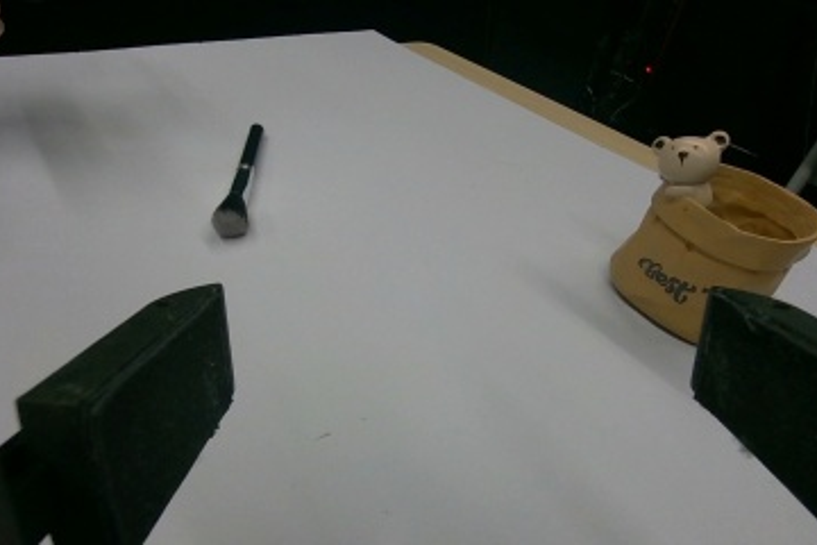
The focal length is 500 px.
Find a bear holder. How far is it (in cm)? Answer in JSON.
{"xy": [729, 230], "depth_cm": 23.3}
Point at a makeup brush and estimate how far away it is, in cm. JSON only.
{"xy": [230, 219], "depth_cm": 29.8}
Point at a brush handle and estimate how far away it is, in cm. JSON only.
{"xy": [243, 171], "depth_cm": 34.7}
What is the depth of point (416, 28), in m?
1.581
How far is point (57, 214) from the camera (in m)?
0.306
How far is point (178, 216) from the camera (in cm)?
31.7
